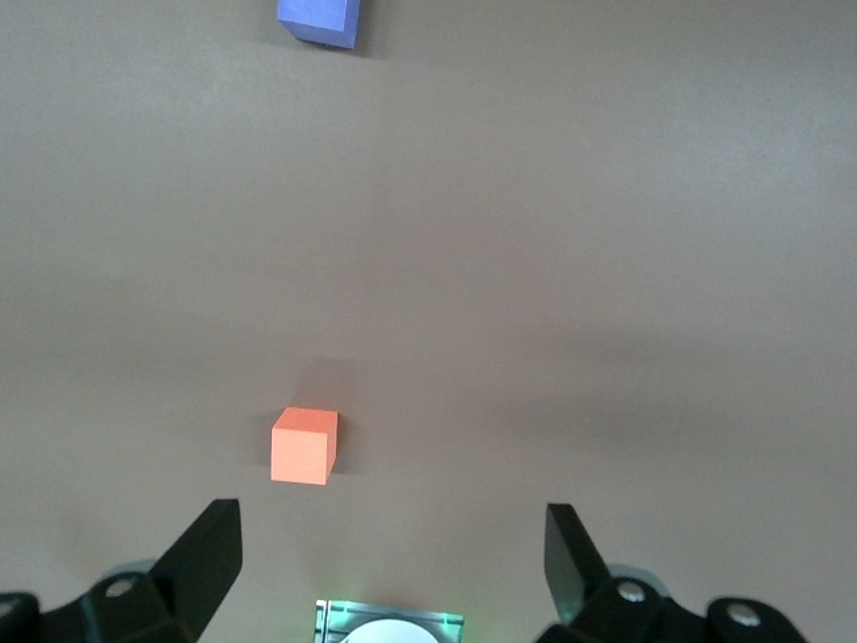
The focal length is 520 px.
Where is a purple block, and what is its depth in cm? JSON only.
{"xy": [319, 20], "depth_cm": 44.9}
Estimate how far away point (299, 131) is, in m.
0.53
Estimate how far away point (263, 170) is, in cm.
54.1
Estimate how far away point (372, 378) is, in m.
0.60
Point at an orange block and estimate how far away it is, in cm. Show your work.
Pixel: (305, 444)
Edge pixels: (300, 482), (306, 409)
Size in pixels = √((306 − 300)² + (482 − 409)²) = 73 px
Physical size ≈ 8.2 cm
Depth = focal length × physical size / size in pixels = 520 × 8.2 / 73 = 58.4 cm
